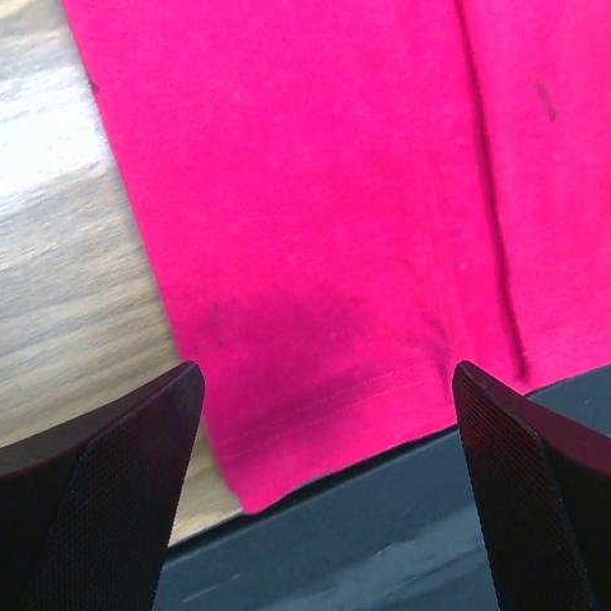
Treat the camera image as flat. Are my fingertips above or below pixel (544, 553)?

Above.

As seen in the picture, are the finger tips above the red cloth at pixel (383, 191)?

No.

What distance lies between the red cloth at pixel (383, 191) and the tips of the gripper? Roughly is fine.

~7 cm.

